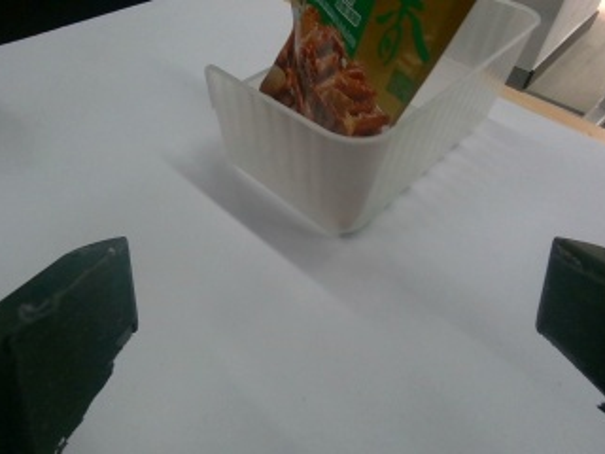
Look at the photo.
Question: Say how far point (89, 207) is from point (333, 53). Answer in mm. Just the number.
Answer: 202

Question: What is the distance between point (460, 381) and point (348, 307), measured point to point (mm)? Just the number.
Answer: 73

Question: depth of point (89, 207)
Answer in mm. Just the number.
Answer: 298

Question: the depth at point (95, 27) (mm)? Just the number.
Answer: 474

